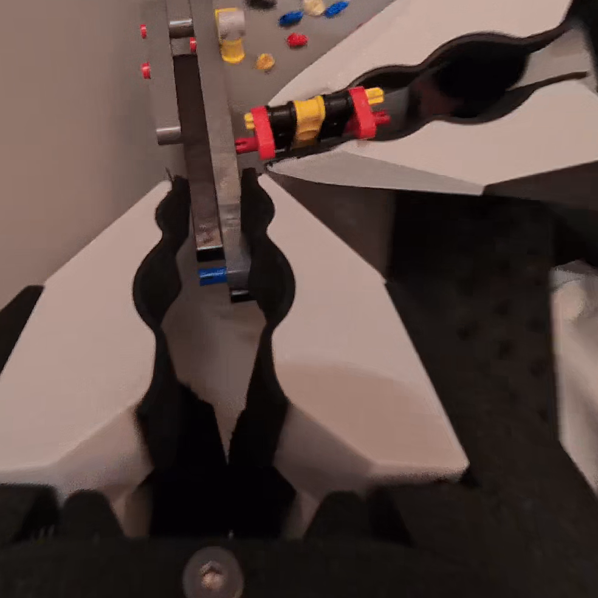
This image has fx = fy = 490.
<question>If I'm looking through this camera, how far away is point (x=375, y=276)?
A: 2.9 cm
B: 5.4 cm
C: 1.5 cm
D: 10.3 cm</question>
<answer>D</answer>
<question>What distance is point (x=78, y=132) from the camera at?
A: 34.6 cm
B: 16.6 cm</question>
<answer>B</answer>
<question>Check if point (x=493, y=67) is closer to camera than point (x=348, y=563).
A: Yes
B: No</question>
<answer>B</answer>
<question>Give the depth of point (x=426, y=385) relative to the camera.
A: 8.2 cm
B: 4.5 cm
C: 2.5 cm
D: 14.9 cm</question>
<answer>A</answer>
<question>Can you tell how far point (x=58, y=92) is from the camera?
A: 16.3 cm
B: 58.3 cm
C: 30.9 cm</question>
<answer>A</answer>
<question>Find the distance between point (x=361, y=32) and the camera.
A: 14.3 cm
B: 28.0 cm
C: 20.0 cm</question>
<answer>A</answer>
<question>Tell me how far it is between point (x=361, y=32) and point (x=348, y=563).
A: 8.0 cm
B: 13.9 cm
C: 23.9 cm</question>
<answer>B</answer>
